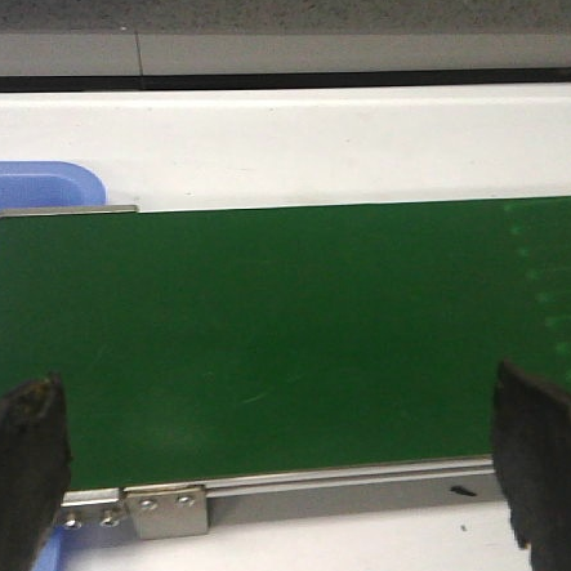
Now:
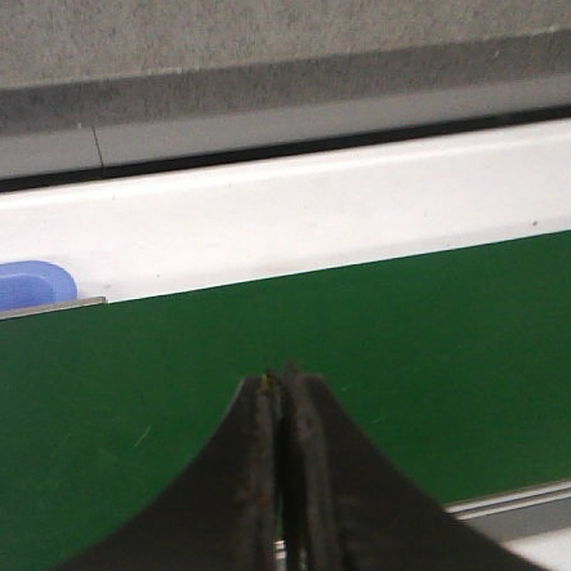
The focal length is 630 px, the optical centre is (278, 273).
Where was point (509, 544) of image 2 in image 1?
hidden
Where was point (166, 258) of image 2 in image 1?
[199, 177]
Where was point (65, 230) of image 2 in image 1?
[98, 136]
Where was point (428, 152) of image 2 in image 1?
[484, 99]
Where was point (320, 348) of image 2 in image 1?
[352, 283]
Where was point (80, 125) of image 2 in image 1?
[124, 29]
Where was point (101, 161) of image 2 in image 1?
[140, 70]
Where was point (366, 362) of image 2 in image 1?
[399, 303]
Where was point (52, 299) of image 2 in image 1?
[80, 203]
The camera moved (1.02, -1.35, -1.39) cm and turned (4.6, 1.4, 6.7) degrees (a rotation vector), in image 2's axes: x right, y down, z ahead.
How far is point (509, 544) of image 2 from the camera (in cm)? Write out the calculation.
Same point in image 1: hidden, so can't triangulate
Depth ≈ 32.6 cm
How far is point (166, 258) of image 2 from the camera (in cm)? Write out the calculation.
Same point in image 1: (199, 177)
Lens distortion: small
With the camera's turn undone = (199, 177) rotated by (-4.6, -1.4, -6.7) degrees = (176, 239)
Shift in y = 239 − 258 = -19 px
Pixels from centre = 239 − 273 = -34 px
Depth = (focal length × move down − pixels from centre × move ahead) / shift = (630 × (-1.35) − (-34) × (-1.39)) / (-19) = (-850.5 − 47.26) / (-19) = -897.76 / (-19) = 47.3 cm
